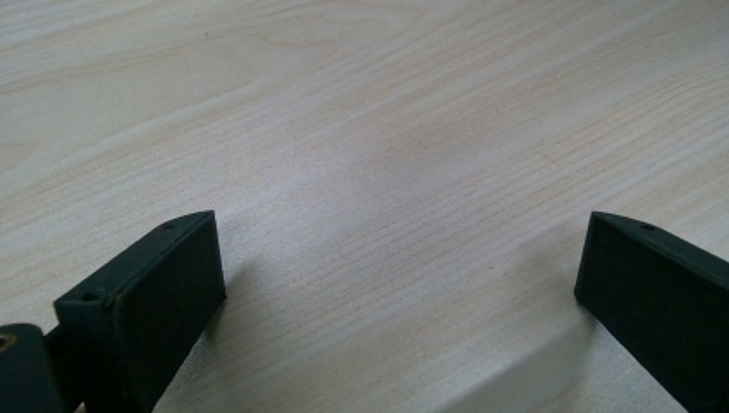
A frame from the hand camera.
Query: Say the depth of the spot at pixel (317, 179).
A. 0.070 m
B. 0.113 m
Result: B
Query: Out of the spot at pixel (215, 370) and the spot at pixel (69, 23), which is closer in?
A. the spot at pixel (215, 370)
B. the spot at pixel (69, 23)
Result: A
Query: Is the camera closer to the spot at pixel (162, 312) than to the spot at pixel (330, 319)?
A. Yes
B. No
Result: A
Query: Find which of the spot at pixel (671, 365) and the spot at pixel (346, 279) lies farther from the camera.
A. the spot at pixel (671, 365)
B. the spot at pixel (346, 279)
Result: B
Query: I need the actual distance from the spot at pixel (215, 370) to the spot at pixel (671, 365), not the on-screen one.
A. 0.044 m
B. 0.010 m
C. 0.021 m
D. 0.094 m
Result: D
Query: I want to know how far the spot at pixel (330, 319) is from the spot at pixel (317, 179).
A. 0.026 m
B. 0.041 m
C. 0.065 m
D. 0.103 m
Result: B
